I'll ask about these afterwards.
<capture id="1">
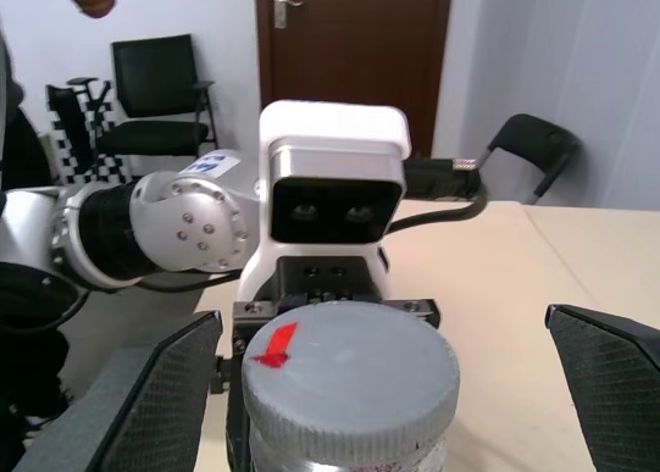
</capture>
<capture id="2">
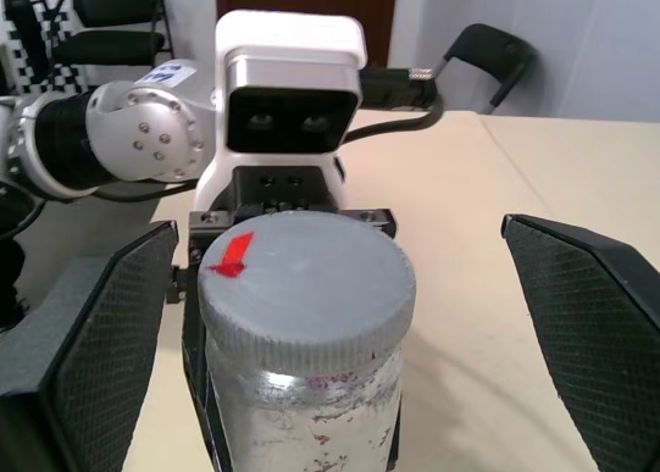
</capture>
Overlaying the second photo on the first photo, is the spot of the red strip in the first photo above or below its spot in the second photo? below
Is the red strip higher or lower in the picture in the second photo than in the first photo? higher
